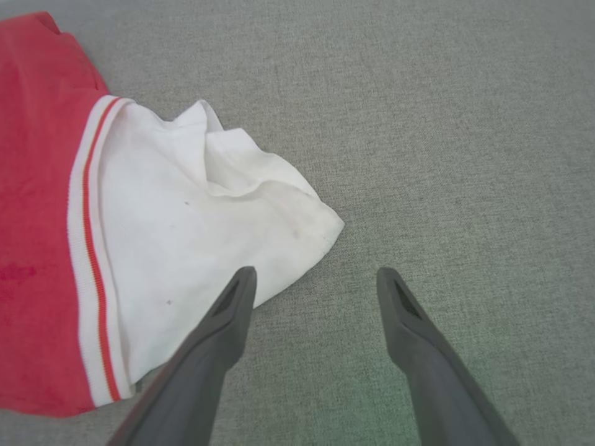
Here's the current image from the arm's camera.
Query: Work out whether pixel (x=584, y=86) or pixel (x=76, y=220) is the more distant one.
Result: Pixel (x=584, y=86).
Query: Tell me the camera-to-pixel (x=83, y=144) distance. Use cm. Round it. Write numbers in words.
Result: Sixteen centimetres.
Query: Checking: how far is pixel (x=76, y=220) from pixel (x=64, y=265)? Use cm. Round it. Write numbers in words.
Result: Two centimetres.
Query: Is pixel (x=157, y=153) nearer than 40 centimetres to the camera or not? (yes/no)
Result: Yes.
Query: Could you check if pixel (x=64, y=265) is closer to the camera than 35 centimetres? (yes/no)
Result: Yes.
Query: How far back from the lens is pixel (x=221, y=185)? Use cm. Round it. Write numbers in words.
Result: Fifteen centimetres.
